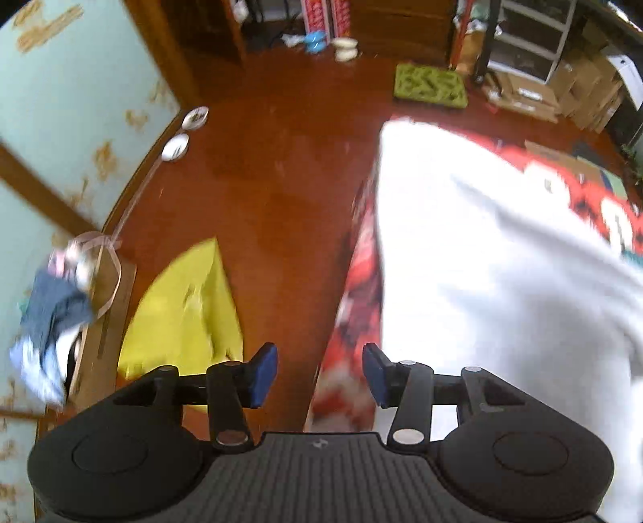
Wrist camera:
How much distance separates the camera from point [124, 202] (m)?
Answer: 0.95 metres
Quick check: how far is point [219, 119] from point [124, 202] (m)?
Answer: 0.53 metres
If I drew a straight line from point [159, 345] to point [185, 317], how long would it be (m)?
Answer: 0.11 metres
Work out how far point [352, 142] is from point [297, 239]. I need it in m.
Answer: 0.41 metres
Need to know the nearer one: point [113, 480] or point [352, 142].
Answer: Point [113, 480]
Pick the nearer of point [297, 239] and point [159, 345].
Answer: Point [159, 345]
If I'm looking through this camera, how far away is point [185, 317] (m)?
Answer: 0.56 metres
